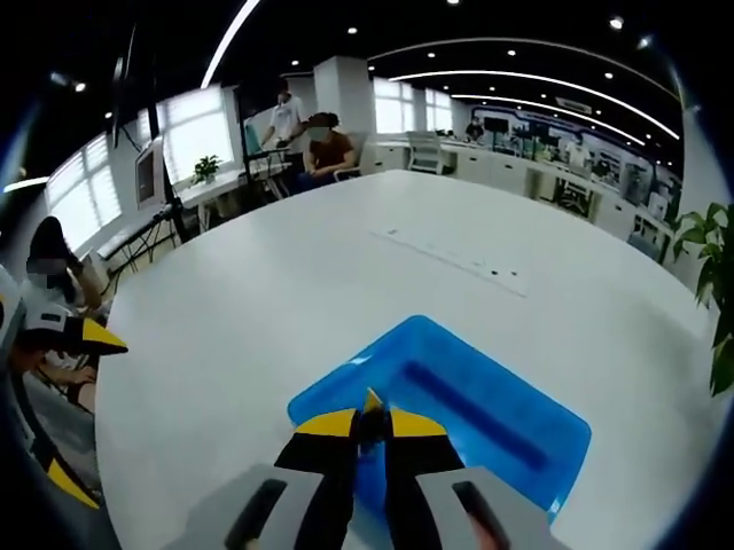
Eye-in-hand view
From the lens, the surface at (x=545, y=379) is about 17.8 cm away.
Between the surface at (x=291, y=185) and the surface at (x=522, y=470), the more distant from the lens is the surface at (x=291, y=185).
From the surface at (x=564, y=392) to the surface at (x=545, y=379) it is 2.7 cm.
